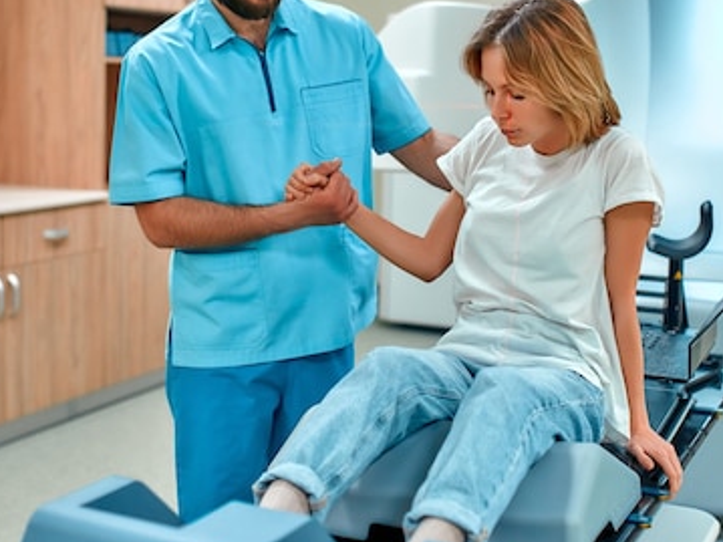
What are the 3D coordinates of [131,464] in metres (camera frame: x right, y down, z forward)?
(-0.63, 0.53, 3.54)

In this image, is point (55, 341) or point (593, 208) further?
point (55, 341)

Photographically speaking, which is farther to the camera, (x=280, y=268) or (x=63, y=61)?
(x=63, y=61)

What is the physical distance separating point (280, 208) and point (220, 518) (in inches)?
25.4

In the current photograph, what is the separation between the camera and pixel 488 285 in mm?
1664

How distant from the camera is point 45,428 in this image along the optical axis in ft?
12.6

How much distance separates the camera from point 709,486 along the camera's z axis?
2705 mm

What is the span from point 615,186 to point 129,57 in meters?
0.69

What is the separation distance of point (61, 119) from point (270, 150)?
2385mm

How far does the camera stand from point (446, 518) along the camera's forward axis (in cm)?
126

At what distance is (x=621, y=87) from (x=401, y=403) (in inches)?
61.1

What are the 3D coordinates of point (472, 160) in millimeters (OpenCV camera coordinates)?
(154, -154, 1774)

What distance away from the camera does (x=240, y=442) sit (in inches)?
71.8

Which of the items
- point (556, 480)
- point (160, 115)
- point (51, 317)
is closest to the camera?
point (556, 480)

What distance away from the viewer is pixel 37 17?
404cm

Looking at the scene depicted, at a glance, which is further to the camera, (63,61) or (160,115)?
(63,61)

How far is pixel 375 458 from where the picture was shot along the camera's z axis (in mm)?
1469

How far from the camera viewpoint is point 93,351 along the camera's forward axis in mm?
3940

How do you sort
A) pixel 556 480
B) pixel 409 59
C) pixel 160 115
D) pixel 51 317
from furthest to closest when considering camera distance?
pixel 51 317 → pixel 409 59 → pixel 160 115 → pixel 556 480

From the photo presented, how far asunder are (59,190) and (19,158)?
214 mm

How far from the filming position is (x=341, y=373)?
1947mm

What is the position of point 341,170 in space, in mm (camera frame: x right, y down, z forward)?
(-29, -145, 1843)

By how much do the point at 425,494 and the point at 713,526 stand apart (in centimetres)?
80
